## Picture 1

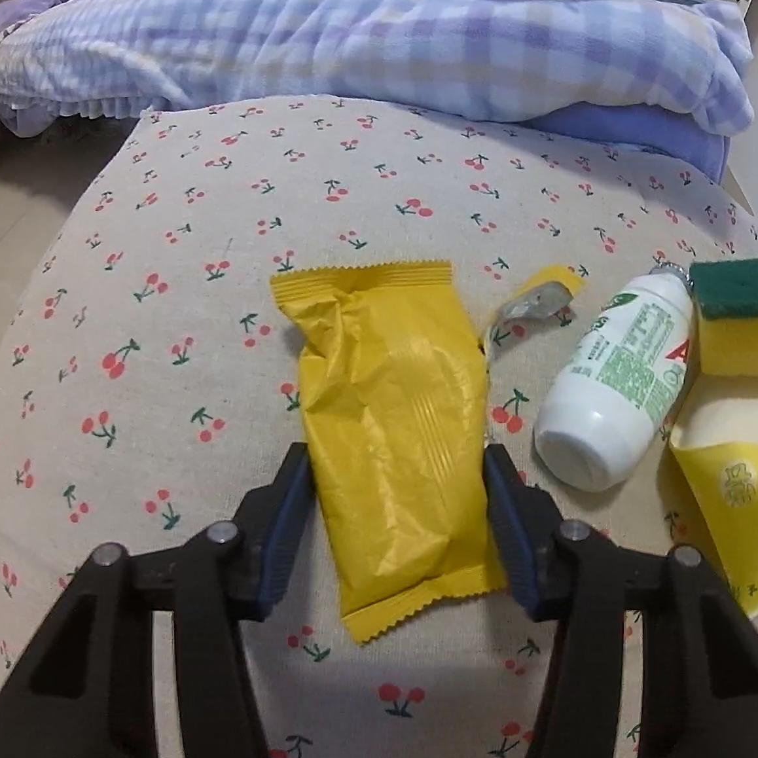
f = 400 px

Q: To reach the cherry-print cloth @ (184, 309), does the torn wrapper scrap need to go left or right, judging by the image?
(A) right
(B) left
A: B
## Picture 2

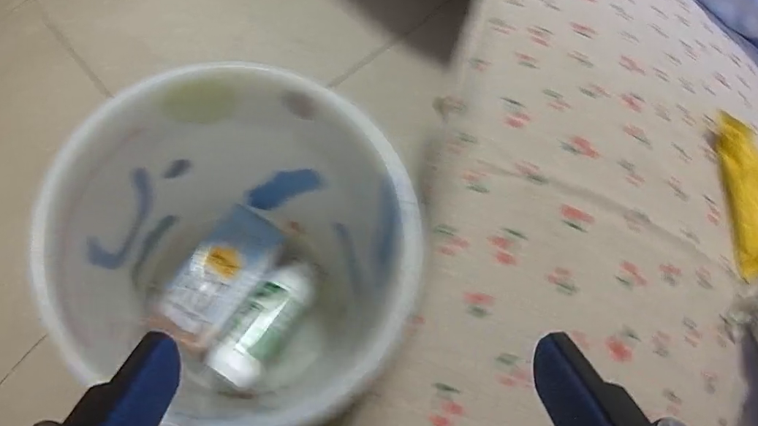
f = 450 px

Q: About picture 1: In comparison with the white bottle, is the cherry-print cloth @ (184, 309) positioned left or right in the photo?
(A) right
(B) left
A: B
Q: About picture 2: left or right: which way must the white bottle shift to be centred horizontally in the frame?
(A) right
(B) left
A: A
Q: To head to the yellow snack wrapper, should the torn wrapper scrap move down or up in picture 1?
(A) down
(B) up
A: A
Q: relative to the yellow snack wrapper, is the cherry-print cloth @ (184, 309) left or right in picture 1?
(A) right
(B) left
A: B
